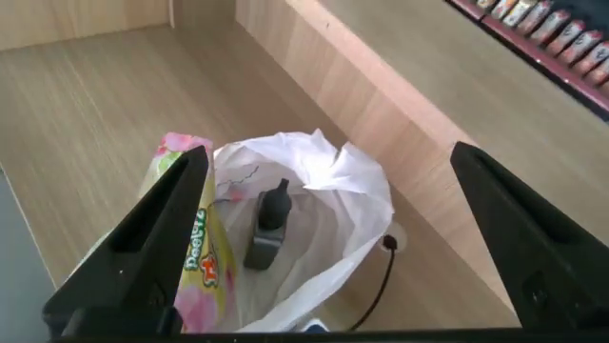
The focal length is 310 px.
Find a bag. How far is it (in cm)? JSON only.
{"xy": [335, 171], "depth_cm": 33.4}
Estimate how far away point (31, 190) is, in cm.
38.5
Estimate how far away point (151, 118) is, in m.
0.49
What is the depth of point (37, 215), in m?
0.37
